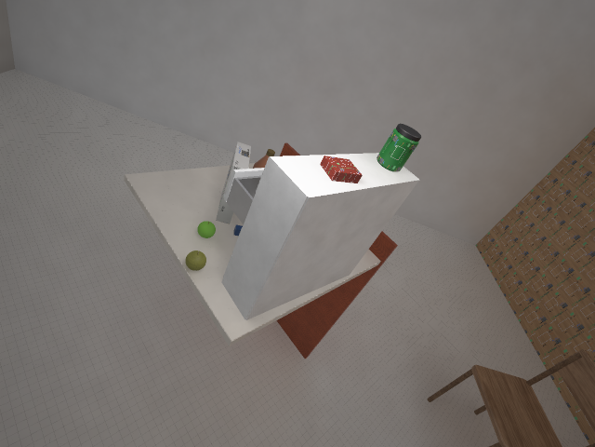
Q1. Estimate the real-world distance between the jar at (398, 147) and the box at (340, 169). In metres, please.
A1. Approx. 0.26 metres

Q2. Please determine how far apart the point at (279, 301) and the point at (114, 225) are. In metres, please.
A2. Approx. 1.70 metres

Q3. nearer the camera? the point at (276, 409) or the box at (340, 169)
A3. The box at (340, 169)

